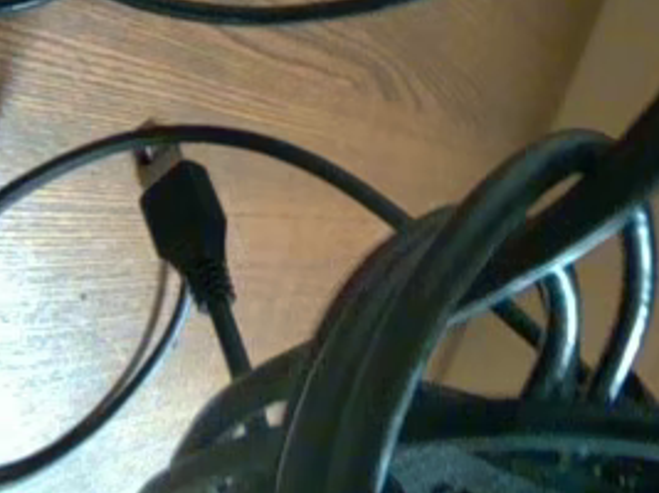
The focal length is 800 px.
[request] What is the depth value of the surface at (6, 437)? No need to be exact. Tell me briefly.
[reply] Somewhere near 293 mm.
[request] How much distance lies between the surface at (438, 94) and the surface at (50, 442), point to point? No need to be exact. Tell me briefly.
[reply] About 316 mm.
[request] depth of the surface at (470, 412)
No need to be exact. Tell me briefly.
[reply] Around 146 mm.
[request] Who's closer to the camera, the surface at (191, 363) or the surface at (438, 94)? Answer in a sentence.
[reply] The surface at (191, 363) is in front.
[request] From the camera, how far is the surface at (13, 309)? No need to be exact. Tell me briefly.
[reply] Somewhere near 269 mm.
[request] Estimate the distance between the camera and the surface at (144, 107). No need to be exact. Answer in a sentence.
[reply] I'd say 282 mm.
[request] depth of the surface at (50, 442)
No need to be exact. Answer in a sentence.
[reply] The surface at (50, 442) sits about 318 mm away.
